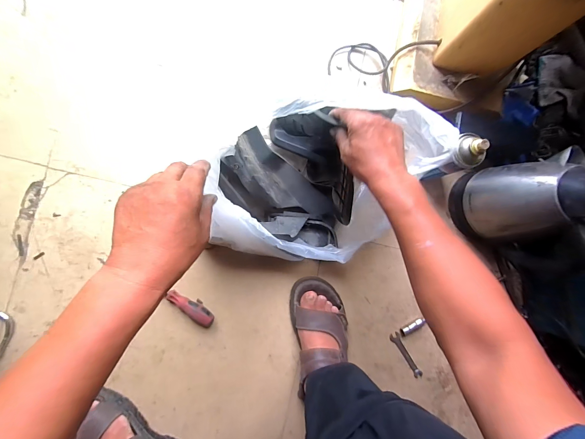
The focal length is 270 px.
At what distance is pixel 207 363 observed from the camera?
589mm

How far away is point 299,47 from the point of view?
2.120 feet

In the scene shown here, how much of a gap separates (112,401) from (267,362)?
1.031ft

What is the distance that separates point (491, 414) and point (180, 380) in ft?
1.826

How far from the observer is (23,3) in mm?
593

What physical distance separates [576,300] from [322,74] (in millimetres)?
728

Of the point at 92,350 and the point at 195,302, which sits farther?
the point at 195,302

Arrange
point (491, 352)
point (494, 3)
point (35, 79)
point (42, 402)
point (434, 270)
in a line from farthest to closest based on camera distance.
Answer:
point (35, 79)
point (494, 3)
point (434, 270)
point (491, 352)
point (42, 402)

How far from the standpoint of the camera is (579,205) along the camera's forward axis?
0.443 m

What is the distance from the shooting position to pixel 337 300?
59.7 centimetres

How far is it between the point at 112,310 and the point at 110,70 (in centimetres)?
59.5

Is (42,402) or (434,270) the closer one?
(42,402)

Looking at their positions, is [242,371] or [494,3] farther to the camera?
[242,371]

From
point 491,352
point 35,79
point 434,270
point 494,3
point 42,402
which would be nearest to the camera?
point 42,402

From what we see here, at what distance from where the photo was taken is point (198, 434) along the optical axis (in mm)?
583

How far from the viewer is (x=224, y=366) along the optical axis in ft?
1.956

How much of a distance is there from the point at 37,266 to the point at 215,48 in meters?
0.599

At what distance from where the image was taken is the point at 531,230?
1.732ft

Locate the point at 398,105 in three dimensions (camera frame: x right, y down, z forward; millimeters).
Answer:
(189, -203, 489)

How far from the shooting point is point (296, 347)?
608mm

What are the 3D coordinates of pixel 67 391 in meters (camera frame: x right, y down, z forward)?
(-0.173, 0.132, 0.212)

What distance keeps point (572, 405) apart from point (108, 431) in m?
0.682

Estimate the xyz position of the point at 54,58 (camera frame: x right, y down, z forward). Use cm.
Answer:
(-50.6, -34.3, 58.5)
